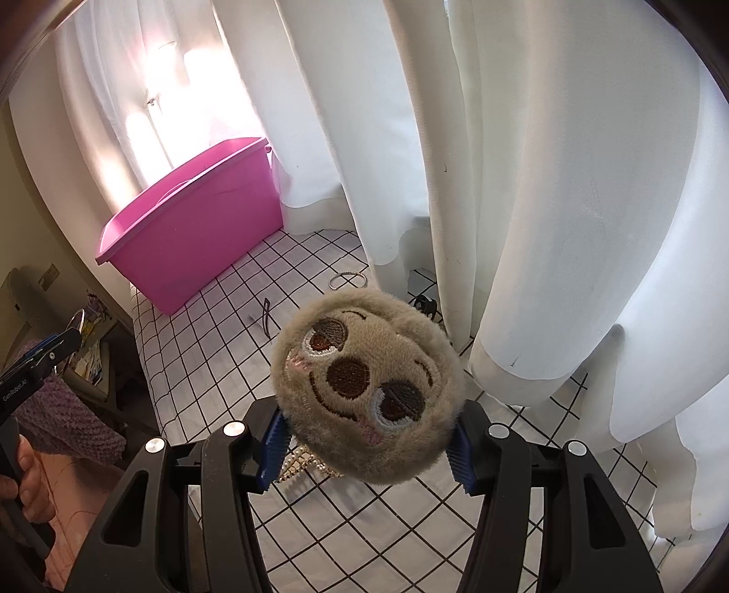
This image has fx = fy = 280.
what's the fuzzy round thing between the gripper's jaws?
a plush toy with an animal face

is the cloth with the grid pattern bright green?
no, the cloth with the grid pattern is white with black lines.

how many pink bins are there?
there is one pink bin.

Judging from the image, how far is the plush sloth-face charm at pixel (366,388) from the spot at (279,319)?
around 316 millimeters

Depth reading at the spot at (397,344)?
around 90 millimeters

